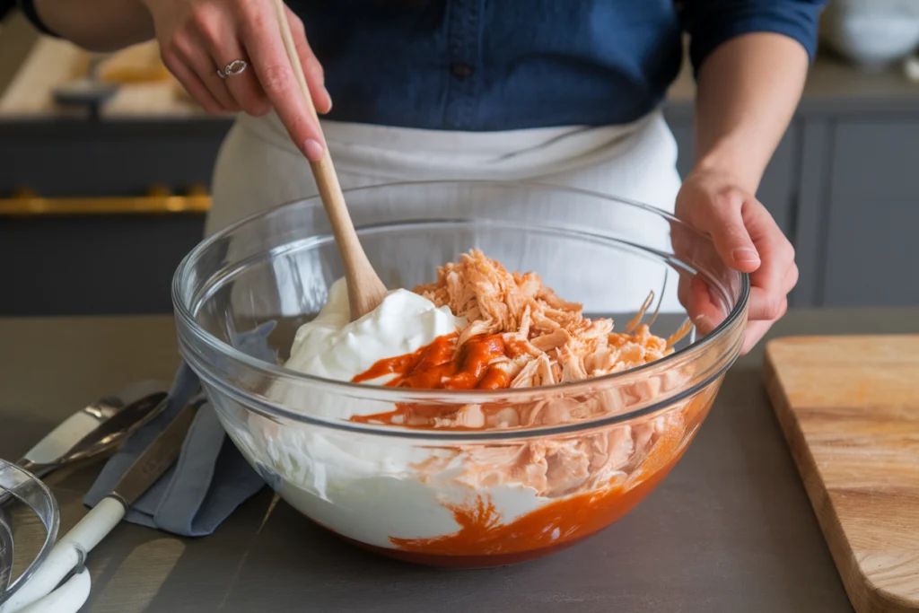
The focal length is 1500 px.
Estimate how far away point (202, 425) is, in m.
0.961
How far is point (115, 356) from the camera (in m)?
1.085
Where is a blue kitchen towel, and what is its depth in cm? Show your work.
Position in the image: (195, 467)
Opposite edges: (153, 526), (268, 323)
Size in the image = √((268 - 153)² + (526 - 323)²) = 233 px
Real size ≈ 14.3 cm
Depth = focal length · real size / size in the image = 1500 · 14.3 / 233 = 92.1 cm
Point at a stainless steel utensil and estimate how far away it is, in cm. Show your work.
Position in the image: (96, 427)
Opposite edges: (24, 468), (163, 390)
Size in the image = √((163 - 24)² + (468 - 390)²) = 159 px
Real size ≈ 10.2 cm
Depth = focal length · real size / size in the image = 1500 · 10.2 / 159 = 96.2 cm
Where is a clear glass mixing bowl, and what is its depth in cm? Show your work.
Position in the image: (462, 467)
Opposite edges: (187, 361), (729, 366)
Size in the image = √((729 - 187)² + (366 - 361)²) = 542 px
Real size ≈ 30.2 cm
Depth = focal length · real size / size in the image = 1500 · 30.2 / 542 = 83.6 cm
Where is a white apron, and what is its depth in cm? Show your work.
Position in the image: (459, 158)
Opposite edges: (217, 162), (677, 191)
Size in the image = √((677 - 217)² + (191 - 162)²) = 461 px
Real size ≈ 37.2 cm
Depth = focal length · real size / size in the image = 1500 · 37.2 / 461 = 121.0 cm
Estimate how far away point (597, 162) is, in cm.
121.2
